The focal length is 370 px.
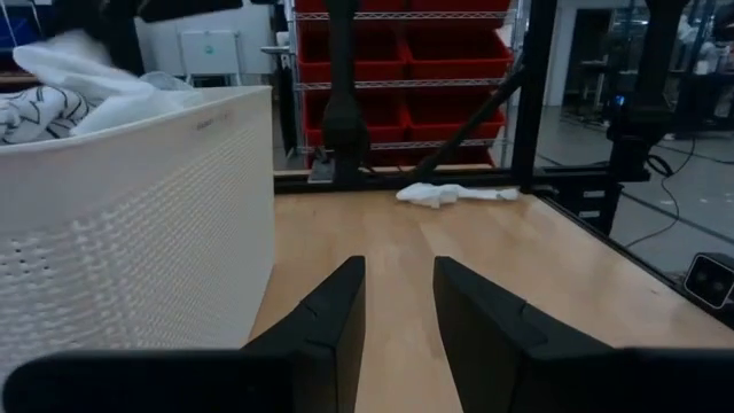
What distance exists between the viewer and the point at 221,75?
3.659 m

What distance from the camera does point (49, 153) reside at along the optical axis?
0.107 meters

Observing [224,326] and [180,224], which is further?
[224,326]

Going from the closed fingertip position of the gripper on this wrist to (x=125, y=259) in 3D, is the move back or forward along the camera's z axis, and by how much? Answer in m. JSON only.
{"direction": "forward", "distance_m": 0.028}

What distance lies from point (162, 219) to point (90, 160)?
0.165 ft

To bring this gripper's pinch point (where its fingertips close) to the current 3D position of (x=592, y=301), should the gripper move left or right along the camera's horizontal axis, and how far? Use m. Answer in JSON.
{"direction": "right", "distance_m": 0.229}

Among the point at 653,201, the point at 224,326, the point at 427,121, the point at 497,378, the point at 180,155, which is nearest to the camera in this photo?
the point at 497,378

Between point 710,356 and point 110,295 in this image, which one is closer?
point 710,356

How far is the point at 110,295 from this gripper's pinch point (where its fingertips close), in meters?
0.106

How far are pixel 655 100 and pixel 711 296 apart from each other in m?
0.493

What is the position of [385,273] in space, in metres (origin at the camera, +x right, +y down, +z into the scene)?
(0.020, 0.078, 0.456)

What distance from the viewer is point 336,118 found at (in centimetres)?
69.7

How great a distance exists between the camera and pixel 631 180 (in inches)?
31.15

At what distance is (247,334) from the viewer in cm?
31.9

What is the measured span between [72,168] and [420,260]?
0.410 metres

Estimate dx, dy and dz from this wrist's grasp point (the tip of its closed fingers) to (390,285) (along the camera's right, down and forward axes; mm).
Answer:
(14, 68, 322)

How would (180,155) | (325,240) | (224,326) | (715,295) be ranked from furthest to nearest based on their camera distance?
(325,240) > (715,295) > (224,326) > (180,155)

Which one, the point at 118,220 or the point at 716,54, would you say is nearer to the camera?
the point at 118,220

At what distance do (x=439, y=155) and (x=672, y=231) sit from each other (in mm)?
2439

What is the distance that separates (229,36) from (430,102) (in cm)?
245.4

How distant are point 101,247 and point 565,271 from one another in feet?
1.550

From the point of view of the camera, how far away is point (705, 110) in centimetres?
384.2

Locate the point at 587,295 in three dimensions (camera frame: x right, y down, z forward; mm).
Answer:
(241, 95, 407)

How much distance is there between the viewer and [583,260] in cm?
47.9

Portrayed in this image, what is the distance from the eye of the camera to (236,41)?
3.574m

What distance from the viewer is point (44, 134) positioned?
231mm

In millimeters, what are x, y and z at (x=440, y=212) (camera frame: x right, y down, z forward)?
(122, 5, 640)
